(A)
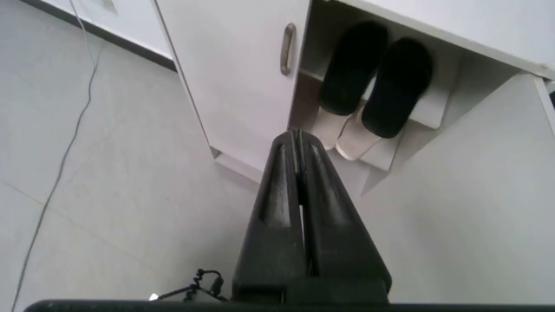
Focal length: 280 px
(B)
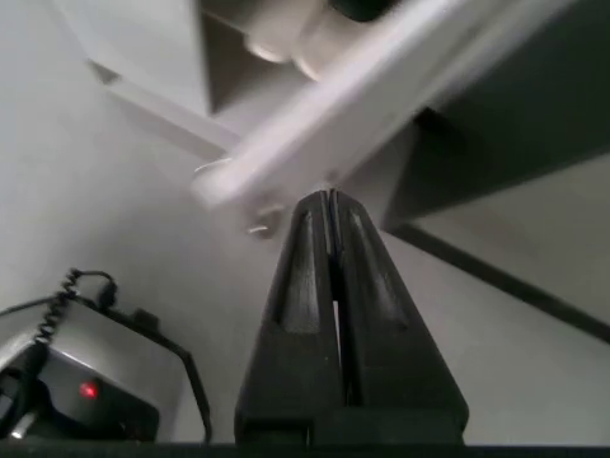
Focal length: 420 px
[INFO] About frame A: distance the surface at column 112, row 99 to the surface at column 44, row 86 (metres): 0.333
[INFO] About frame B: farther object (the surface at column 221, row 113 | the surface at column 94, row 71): surface at column 94, row 71
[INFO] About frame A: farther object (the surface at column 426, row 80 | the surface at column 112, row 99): surface at column 112, row 99
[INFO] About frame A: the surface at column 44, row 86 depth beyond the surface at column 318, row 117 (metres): 0.473
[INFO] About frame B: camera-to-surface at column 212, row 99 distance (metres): 0.779
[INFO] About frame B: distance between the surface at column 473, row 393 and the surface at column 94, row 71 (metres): 1.187
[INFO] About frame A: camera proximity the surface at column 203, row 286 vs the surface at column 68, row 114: surface at column 203, row 286
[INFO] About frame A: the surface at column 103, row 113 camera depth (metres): 1.192
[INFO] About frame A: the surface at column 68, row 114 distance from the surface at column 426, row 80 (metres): 1.343
